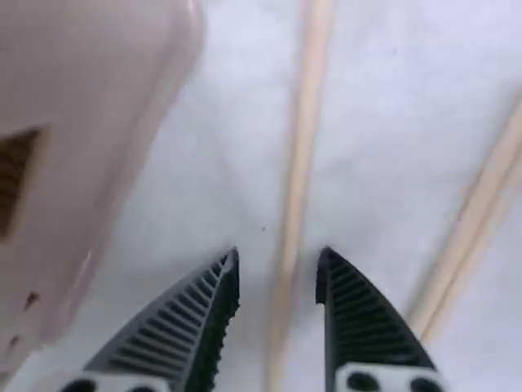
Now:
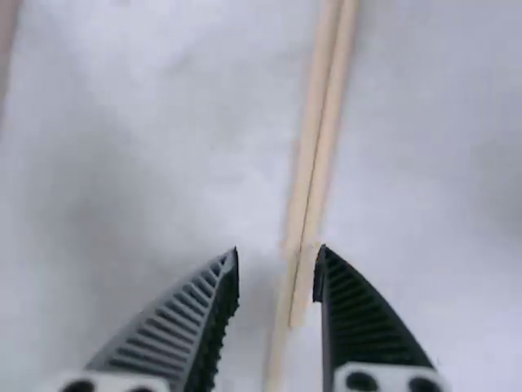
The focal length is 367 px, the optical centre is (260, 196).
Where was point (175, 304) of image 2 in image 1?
on the gripper
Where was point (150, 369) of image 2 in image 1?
on the gripper
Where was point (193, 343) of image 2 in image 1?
on the gripper
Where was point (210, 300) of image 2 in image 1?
on the gripper
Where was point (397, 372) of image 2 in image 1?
on the gripper
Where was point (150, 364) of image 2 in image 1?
on the gripper
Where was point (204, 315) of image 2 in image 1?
on the gripper
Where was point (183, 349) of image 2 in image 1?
on the gripper
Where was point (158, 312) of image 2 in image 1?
on the gripper
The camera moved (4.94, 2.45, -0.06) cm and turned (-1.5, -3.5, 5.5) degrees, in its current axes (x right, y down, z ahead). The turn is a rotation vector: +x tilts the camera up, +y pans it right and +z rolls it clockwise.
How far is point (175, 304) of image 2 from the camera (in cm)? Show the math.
In image 1: it moves with the camera, so can't triangulate
Depth ≈ 9.9 cm
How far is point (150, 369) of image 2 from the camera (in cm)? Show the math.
In image 1: it moves with the camera, so can't triangulate
Depth ≈ 8.0 cm
